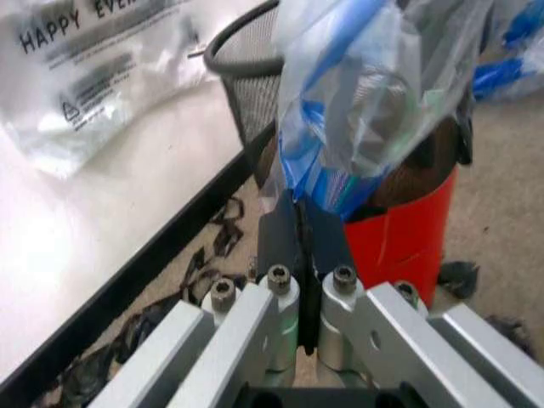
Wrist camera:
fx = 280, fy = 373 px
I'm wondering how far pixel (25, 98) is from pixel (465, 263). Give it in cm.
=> Somewhere around 51.9 centimetres.
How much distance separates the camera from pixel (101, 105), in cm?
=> 34.0 centimetres.
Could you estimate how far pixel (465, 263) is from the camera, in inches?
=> Around 13.5 inches.
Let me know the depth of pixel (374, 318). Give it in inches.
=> Maybe 3.0 inches.
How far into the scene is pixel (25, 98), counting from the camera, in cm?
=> Close to 28.4 centimetres.
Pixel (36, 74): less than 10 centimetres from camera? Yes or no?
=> No
